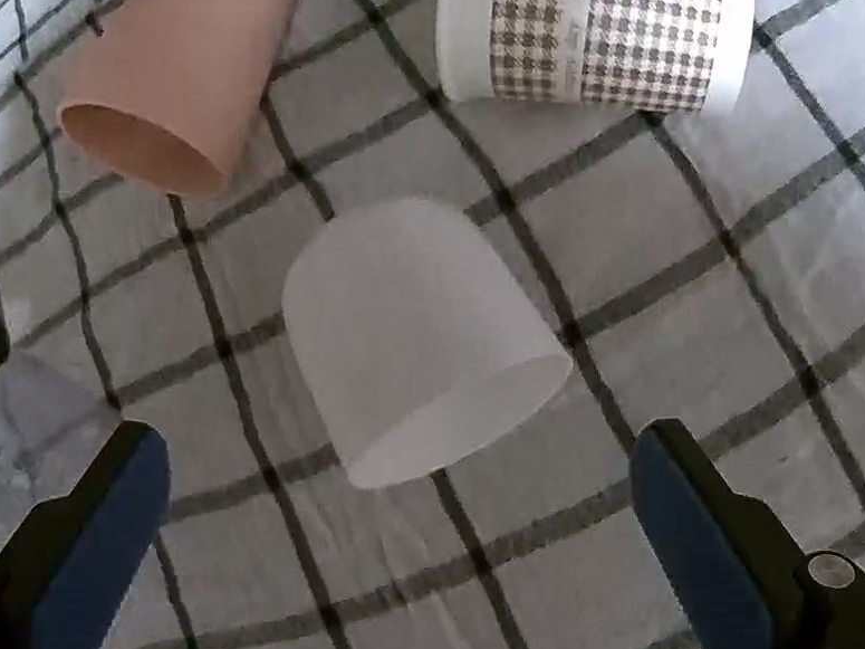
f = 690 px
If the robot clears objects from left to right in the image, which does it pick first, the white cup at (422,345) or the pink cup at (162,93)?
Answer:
The pink cup.
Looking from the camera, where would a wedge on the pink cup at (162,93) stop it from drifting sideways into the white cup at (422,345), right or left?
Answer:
Right.
